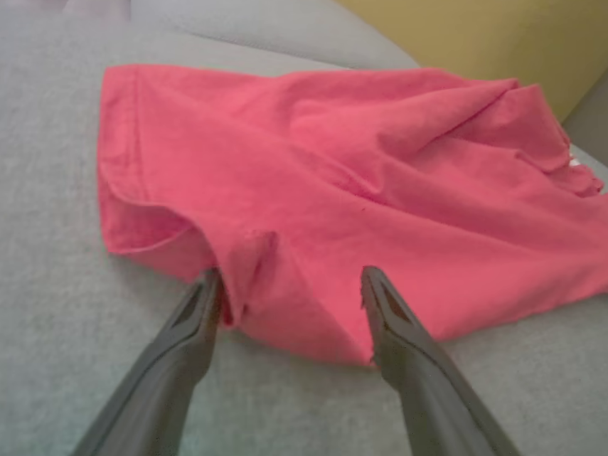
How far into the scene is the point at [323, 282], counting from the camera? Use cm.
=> 14.2 cm from the camera.
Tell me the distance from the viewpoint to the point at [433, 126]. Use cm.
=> About 23.1 cm.
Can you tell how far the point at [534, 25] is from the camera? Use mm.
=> 637 mm.
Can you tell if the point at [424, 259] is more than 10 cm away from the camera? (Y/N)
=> Y
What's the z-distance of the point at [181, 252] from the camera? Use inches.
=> Close to 4.6 in.
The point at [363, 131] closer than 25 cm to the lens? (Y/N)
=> Y
